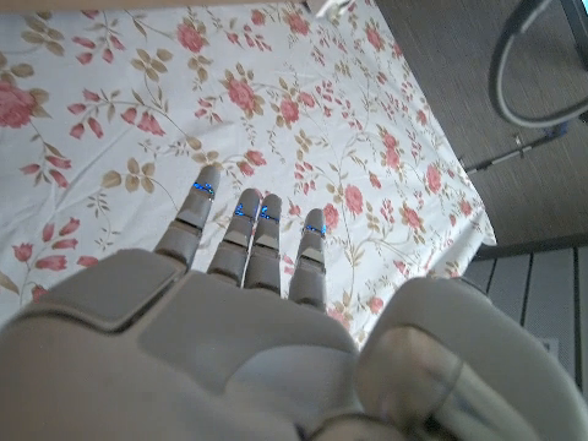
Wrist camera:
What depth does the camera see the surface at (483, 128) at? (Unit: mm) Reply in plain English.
In this image, the depth of the surface at (483, 128) is roughly 1754 mm.
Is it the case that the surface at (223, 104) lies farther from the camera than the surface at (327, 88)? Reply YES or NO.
NO
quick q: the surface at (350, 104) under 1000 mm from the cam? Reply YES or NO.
YES
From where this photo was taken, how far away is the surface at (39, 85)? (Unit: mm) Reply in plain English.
The range from the camera to the surface at (39, 85) is 331 mm.
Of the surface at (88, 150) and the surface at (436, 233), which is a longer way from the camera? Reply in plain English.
Between the surface at (88, 150) and the surface at (436, 233), the more distant from the lens is the surface at (436, 233).
